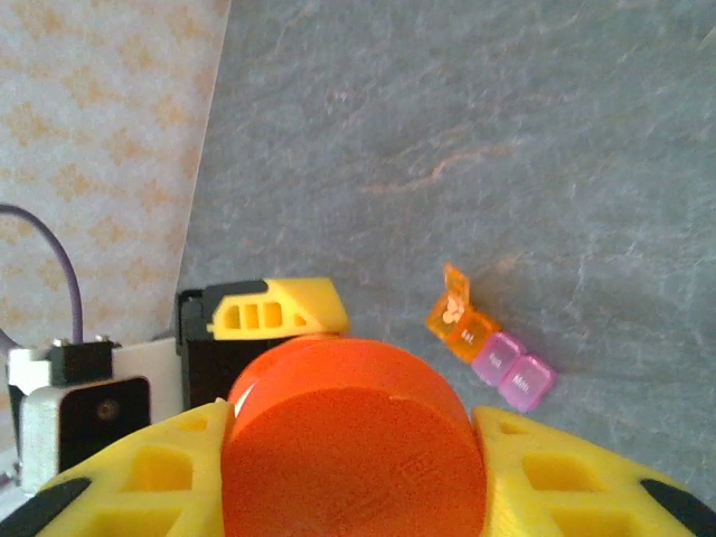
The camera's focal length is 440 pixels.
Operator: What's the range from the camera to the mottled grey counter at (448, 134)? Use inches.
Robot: 16.5in, roughly.
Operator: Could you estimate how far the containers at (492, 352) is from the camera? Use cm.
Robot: 35.9cm from the camera.
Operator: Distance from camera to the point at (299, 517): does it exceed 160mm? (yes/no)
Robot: no
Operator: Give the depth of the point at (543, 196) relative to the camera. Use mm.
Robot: Somewhere near 359mm.
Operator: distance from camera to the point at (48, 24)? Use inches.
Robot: It's roughly 23.1in from the lens.
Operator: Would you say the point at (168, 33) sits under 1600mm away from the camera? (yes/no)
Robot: yes
